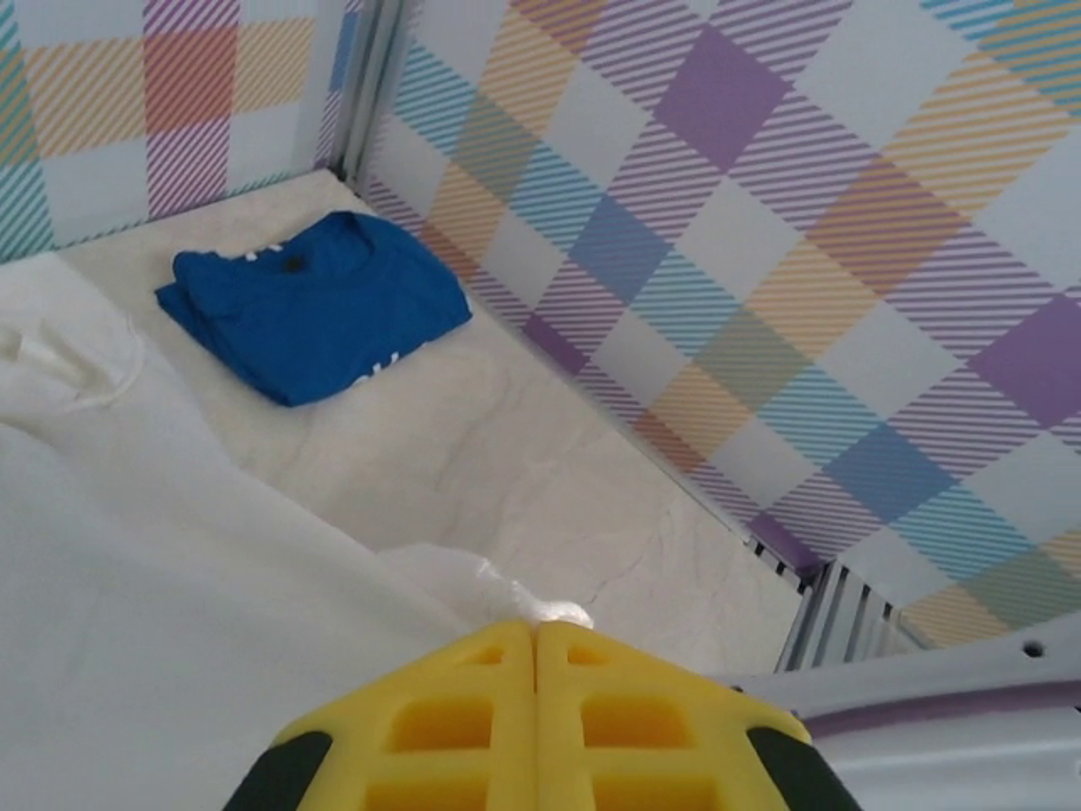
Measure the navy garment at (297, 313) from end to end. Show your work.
Real size ≈ 24.8 cm
Edge pixels: (198, 340), (451, 273)
Apparent size = √((451 - 198)² + (340 - 273)²) = 262 px
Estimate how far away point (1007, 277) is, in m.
0.52
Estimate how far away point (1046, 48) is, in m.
0.44
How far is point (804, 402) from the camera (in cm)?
65.8
